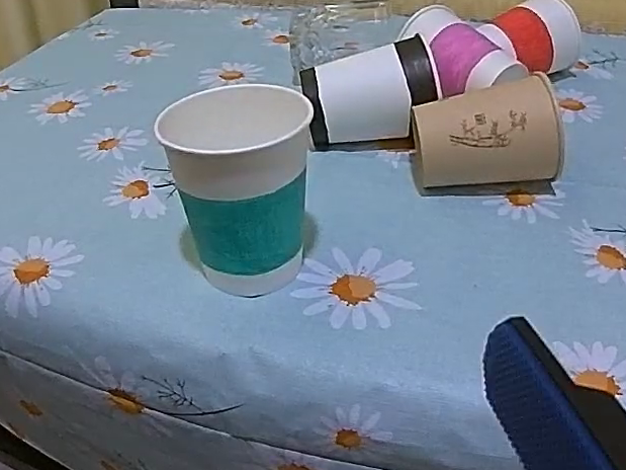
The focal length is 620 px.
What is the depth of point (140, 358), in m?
0.303
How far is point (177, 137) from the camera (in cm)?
29.7
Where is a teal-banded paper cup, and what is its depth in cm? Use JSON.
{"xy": [250, 116], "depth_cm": 30.5}
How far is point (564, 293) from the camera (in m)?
0.278
